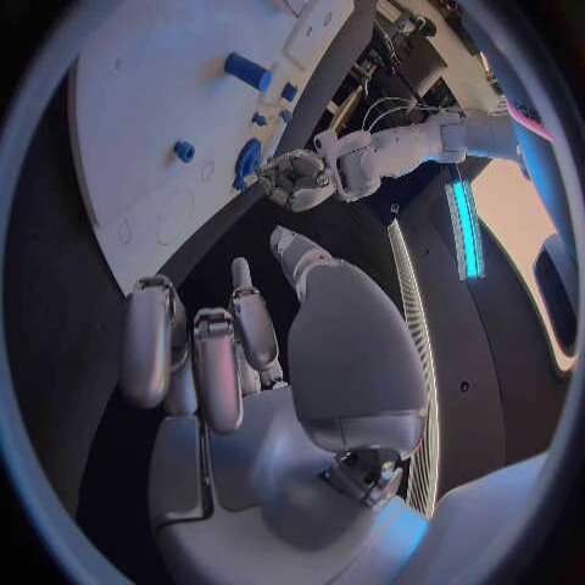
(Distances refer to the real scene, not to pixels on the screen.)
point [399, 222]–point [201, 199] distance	294.0 centimeters
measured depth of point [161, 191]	12.0 centimeters
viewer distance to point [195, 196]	18.7 centimeters
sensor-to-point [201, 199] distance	20.6 centimeters
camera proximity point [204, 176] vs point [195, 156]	point [195, 156]
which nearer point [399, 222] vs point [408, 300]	point [408, 300]
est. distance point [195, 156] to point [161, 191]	4.8 centimeters
